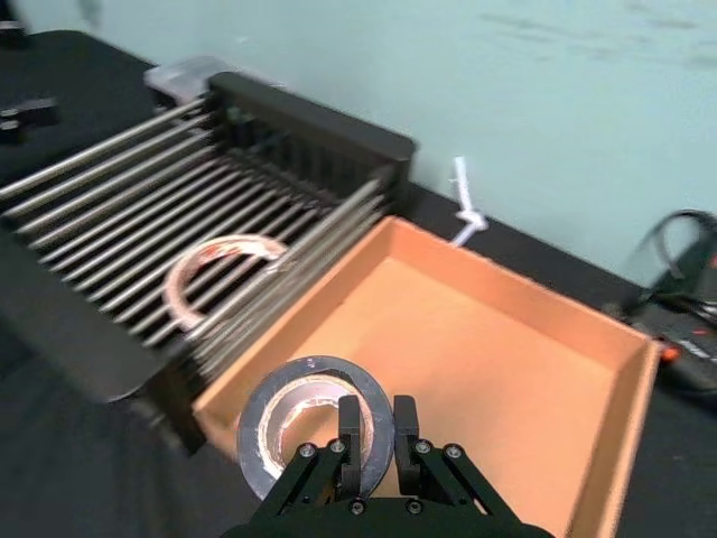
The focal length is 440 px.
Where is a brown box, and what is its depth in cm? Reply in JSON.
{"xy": [519, 374], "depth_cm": 29.4}
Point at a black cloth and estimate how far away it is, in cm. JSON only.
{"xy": [85, 471], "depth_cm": 24.3}
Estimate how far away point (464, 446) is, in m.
0.259
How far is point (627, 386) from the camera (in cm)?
26.3
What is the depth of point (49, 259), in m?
0.335
